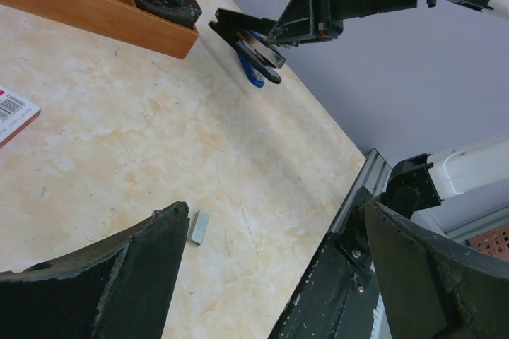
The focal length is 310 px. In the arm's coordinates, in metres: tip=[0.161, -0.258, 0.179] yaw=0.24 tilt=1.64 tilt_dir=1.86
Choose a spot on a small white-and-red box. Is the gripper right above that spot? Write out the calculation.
Small white-and-red box: pixel (3, 112)
Where the gripper would land: (149, 311)
Gap right in the picture ≈ -0.162 m
Gap up in the picture ≈ 0.112 m
Picture right, in the arm's axes = (cos(yaw), sin(yaw)) = (cos(0.24), sin(0.24)) = (0.971, 0.238)
Picture up, in the arm's axes = (-sin(yaw), cos(yaw)) = (-0.238, 0.971)
Move = gap right · picture right + gap up · picture up = -0.162 · (0.971, 0.238) + 0.112 · (-0.238, 0.971) = (-0.184, 0.070) m
New position = tip + move = (0.161, -0.258) + (-0.184, 0.070) = (-0.023, -0.188) m
Distance to move = √((-0.184)² + 0.070²) = 0.197 m
Lined up (within 0.02 m)? 0.197 ≥ 0.02, so no
